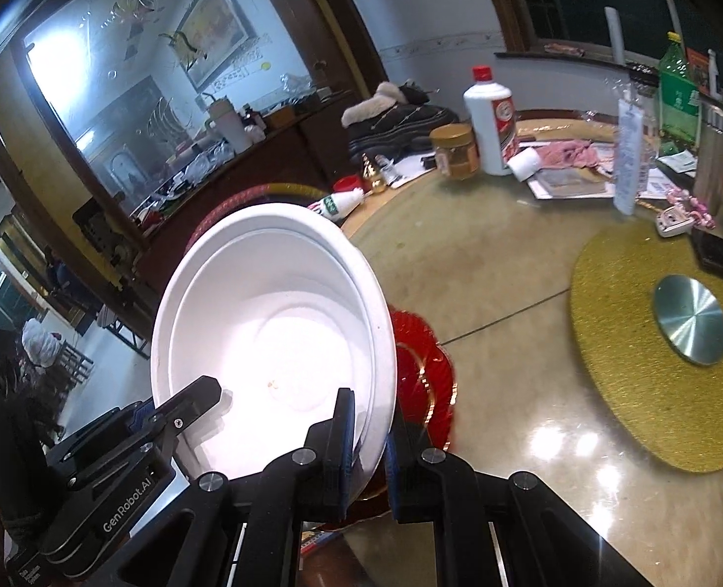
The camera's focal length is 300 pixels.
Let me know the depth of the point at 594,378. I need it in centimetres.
I'd say 20.3 centimetres.
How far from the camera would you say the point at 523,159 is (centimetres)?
That's 38.3 centimetres.
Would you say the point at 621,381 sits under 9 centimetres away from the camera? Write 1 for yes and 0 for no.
0
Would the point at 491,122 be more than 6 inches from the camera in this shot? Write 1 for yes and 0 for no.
1
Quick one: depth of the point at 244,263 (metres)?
The camera is 0.163 metres from the point at 244,263.
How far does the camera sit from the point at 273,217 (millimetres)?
About 135 millimetres from the camera.
